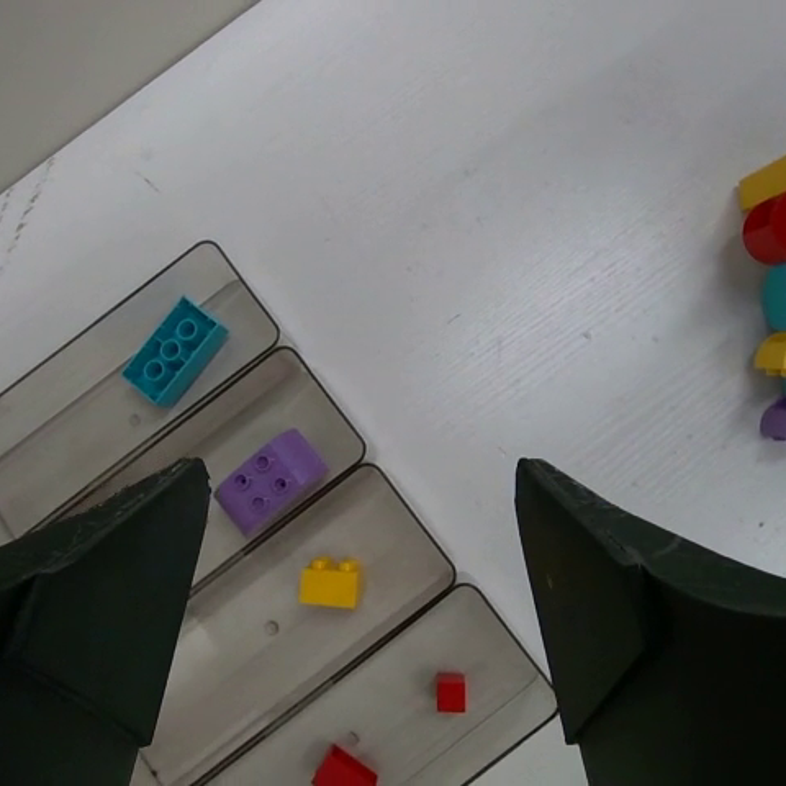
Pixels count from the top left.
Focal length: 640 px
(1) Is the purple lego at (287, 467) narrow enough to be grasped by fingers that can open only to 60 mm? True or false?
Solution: True.
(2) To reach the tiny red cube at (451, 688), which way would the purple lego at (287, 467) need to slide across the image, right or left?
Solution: Right.
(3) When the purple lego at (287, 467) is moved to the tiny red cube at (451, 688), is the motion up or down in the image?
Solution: Down.
